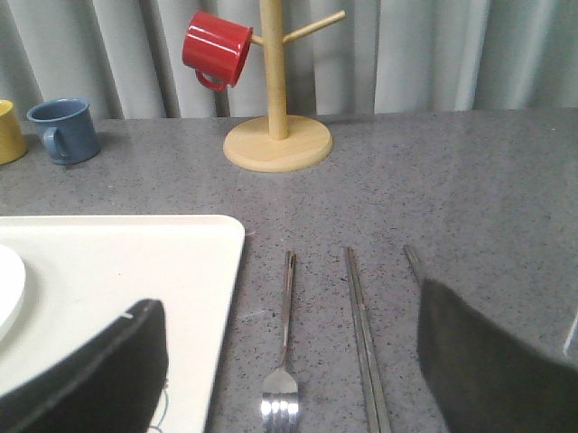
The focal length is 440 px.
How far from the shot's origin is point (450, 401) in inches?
3.94

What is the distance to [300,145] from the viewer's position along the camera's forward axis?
57.9 centimetres

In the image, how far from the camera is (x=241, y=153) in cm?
57.0

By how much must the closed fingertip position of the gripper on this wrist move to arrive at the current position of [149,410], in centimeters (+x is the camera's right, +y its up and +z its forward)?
(-3.5, -1.5, -1.3)

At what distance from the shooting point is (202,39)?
50.9cm

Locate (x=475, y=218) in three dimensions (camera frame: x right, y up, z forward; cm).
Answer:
(19.3, -1.3, 45.6)

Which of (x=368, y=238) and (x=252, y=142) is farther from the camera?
(x=252, y=142)

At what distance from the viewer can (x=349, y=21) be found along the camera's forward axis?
0.621 metres

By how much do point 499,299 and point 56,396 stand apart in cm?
36.7

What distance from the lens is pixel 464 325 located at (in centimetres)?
9.3

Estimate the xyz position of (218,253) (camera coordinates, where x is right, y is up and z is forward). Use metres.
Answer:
(-0.066, -0.045, 0.429)

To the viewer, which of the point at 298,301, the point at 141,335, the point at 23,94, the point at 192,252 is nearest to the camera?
the point at 141,335

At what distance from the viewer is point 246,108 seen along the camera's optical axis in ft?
2.323

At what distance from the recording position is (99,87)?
714 millimetres

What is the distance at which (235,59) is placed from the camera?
0.514m

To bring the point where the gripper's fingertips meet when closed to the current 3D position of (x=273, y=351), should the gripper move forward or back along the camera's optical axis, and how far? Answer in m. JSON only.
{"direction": "forward", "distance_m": 0.222}

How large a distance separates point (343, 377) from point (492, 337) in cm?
24.9

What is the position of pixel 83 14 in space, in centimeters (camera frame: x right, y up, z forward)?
(-29.7, 28.0, 65.7)

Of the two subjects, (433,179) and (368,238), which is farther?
(433,179)

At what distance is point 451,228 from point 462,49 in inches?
12.40

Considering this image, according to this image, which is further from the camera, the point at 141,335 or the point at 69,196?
the point at 69,196

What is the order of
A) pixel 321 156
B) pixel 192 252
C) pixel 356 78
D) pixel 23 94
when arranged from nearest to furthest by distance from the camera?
pixel 192 252 → pixel 321 156 → pixel 356 78 → pixel 23 94

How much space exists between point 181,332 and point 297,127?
1.166ft

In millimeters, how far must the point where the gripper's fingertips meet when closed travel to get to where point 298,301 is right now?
266

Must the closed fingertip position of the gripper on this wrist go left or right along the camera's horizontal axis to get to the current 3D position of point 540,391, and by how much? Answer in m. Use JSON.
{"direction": "right", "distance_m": 0.037}

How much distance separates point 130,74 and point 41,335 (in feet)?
1.446

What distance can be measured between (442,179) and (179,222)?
11.91 inches
